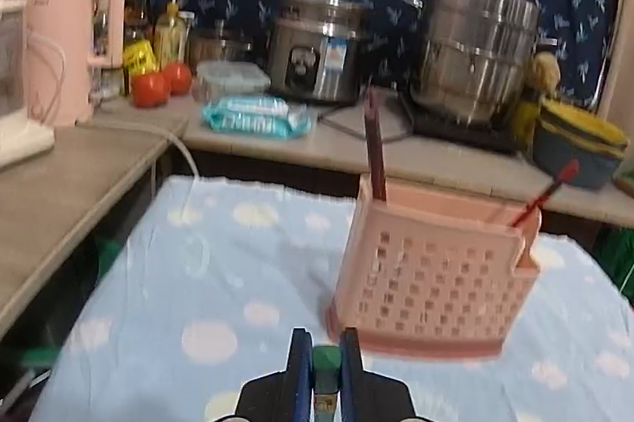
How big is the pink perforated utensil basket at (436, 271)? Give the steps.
Physical span ≈ 15.9 cm
Edges: (421, 357), (451, 193)
Span in pixels = √((451 - 421)² + (357 - 193)²) = 167 px
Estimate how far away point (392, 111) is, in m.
1.142
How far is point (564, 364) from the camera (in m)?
0.436
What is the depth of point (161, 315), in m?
0.400
